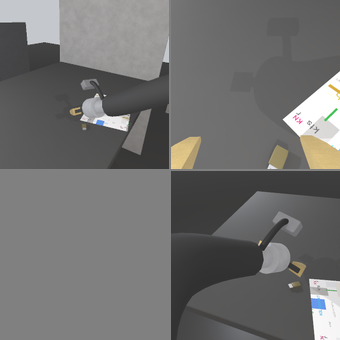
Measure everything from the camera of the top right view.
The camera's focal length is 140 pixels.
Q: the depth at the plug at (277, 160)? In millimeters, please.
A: 175 mm
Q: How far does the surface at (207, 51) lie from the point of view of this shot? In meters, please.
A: 0.315 m
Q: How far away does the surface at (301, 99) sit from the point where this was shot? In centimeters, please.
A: 23.1 cm
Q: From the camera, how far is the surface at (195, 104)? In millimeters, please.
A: 238 mm
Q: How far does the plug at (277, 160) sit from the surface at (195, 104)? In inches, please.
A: 6.0 in
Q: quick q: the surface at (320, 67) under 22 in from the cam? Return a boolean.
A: true
